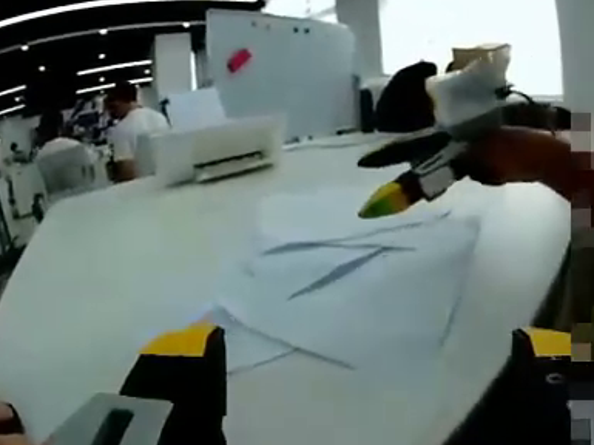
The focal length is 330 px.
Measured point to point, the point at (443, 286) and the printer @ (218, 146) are 0.791 meters apart.
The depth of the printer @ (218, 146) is 0.922 meters.
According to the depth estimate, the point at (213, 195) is 0.729 meters from the camera.
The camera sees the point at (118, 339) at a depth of 0.265 meters.
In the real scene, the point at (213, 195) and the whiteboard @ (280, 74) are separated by 0.892 meters, point to point.
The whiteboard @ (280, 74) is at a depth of 1.378 meters.
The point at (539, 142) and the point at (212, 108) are 1.111 meters apart.
